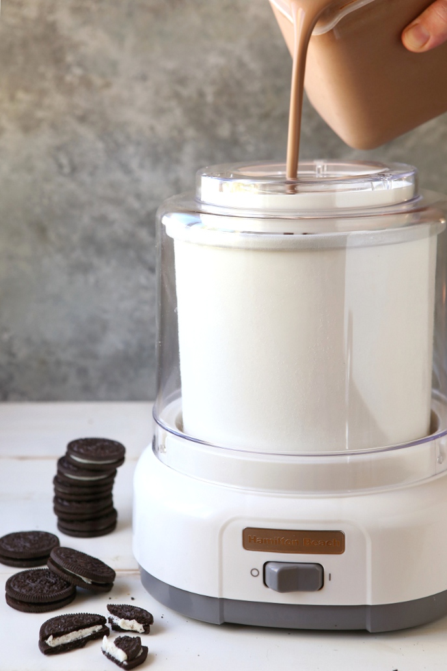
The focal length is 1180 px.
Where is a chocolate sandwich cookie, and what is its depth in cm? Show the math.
Pixel: (38, 591)
Edges: (6, 590), (75, 591)
Size in pixels = √((75 - 6)² + (591 - 590)²) = 69 px
Actual size ≈ 4.6 cm
Distance = focal length · actual size / size in pixels = 1180 · 4.6 / 69 = 78.7 cm
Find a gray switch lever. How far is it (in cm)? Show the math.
Pixel: (293, 576)
Edges: (264, 575), (322, 578)
Size in pixels = √((322 - 264)² + (578 - 575)²) = 58 px
Actual size ≈ 3.6 cm
Distance = focal length · actual size / size in pixels = 1180 · 3.6 / 58 = 73.2 cm
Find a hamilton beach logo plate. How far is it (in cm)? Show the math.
Pixel: (294, 541)
Edges: (242, 539), (343, 544)
Size in pixels = √((343 - 242)² + (544 - 539)²) = 101 px
Actual size ≈ 6.4 cm
Distance = focal length · actual size / size in pixels = 1180 · 6.4 / 101 = 74.8 cm
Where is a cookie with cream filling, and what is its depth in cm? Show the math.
Pixel: (71, 632)
Edges: (39, 641), (105, 622)
Size in pixels = √((105 - 39)² + (641 - 622)²) = 69 px
Actual size ≈ 4.4 cm
Distance = focal length · actual size / size in pixels = 1180 · 4.4 / 69 = 75.2 cm
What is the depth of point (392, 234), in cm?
73.3
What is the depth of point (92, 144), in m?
1.18
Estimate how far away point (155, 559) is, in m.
0.78
